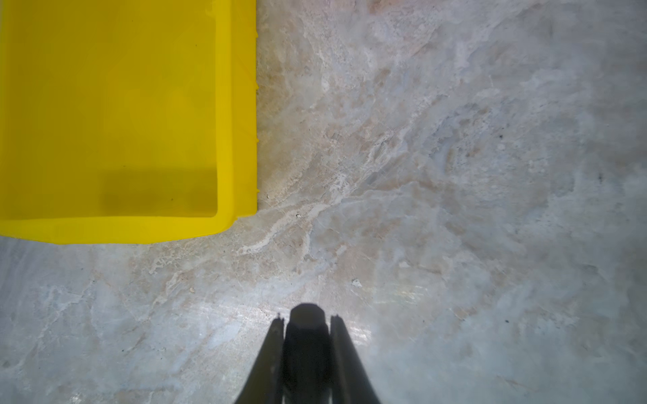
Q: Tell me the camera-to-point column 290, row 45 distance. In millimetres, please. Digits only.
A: 214
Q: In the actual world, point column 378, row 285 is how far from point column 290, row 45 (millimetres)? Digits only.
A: 221
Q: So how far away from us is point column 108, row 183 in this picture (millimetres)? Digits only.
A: 229
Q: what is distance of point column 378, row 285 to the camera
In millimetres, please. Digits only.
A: 198
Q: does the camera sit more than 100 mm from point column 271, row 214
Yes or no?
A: Yes
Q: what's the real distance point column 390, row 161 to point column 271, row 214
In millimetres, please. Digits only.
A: 116
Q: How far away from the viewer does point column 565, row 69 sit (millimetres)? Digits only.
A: 186
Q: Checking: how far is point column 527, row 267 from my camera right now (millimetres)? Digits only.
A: 184
